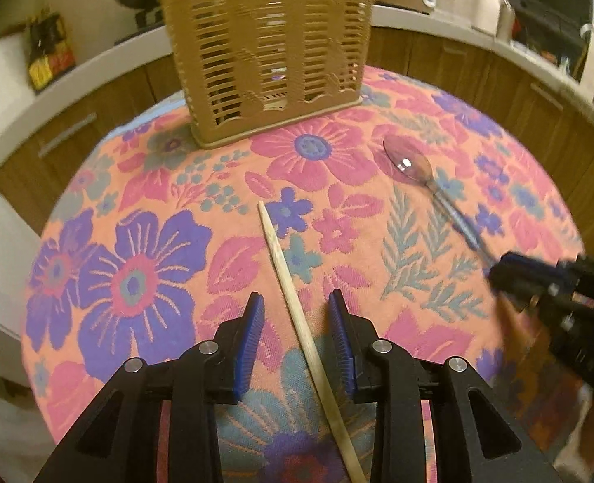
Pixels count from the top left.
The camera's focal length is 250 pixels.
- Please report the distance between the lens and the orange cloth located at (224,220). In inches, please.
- About 6 inches
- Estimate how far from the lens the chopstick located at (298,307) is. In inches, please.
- About 5 inches
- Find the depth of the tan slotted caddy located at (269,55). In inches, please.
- About 6 inches
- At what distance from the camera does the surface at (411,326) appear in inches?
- About 5 inches
